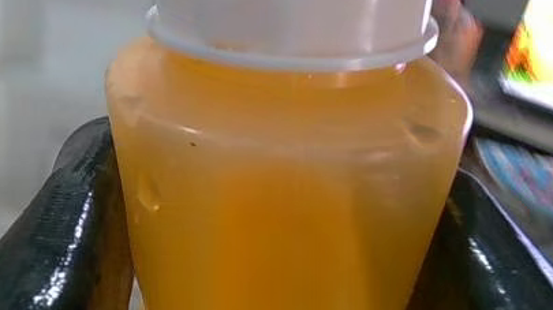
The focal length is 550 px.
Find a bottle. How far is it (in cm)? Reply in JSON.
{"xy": [236, 223], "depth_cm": 6.2}
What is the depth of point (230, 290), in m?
0.067
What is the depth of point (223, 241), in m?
0.064
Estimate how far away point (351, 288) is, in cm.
6.6
